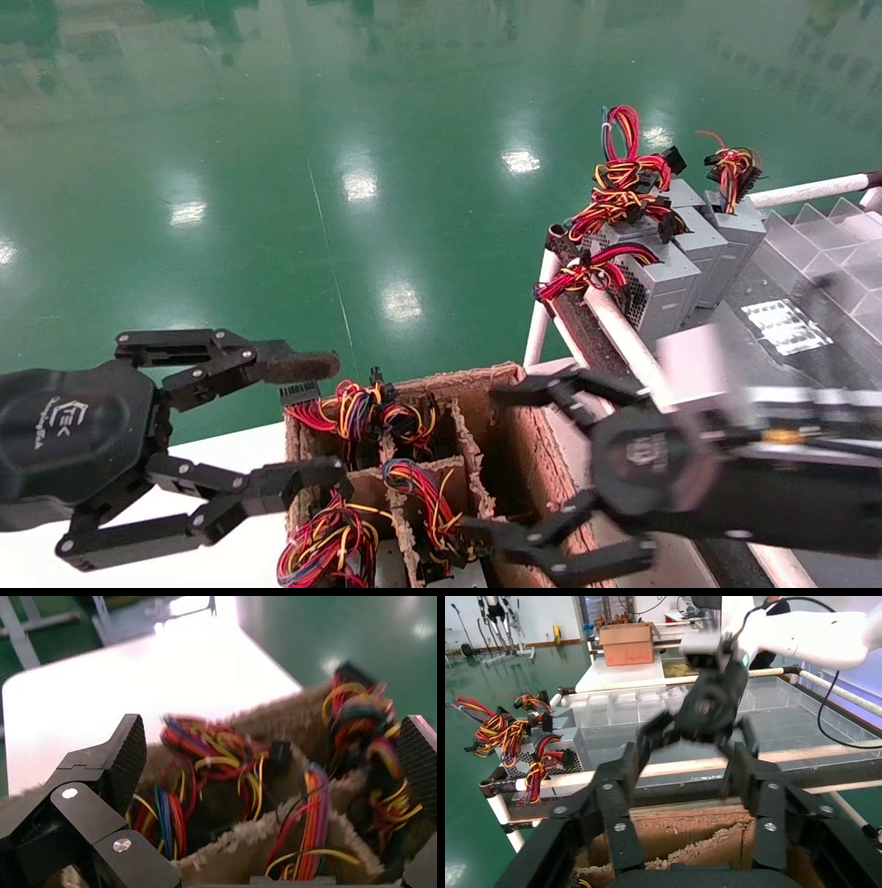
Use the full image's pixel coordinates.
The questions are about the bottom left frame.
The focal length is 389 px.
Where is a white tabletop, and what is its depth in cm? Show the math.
Position in the image: (134, 684)
Endpoints: (5, 738), (258, 647)
Size in the image = sqrt((258 - 5)**2 + (738 - 647)**2) = 269 px
Actual size ~ 57.6 cm
Distance = focal length * actual size / size in the image = 389 * 57.6 / 269 = 83.3 cm
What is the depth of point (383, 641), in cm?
216.0
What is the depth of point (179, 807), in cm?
32.5
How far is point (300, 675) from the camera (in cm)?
201.1
